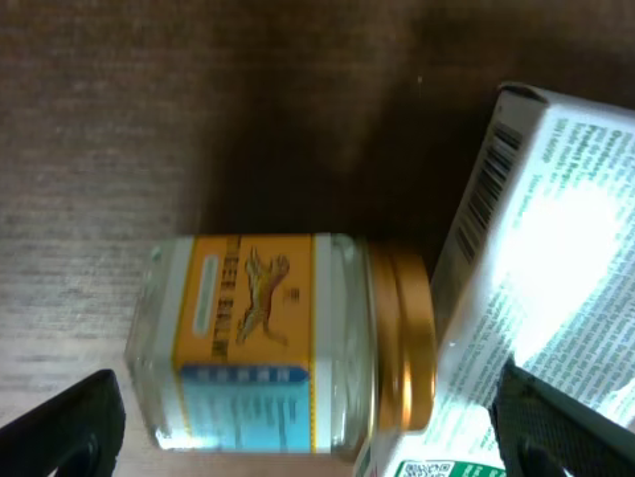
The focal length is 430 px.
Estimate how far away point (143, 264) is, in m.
0.108
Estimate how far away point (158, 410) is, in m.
0.074
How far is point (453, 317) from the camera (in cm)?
8.3
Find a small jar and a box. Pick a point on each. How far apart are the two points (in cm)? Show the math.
Small jar: at (282, 351), depth ≈ 7.1 cm
Box: at (582, 280), depth ≈ 7.8 cm
Gap in the image plane ≈ 5.5 cm
Depth gap = 7.8 − 7.1 = 0.7 cm
Straight-line distance = √(gap in the image plane² + depth gap²) = √(5.5² + 0.7²) = 5.5 cm
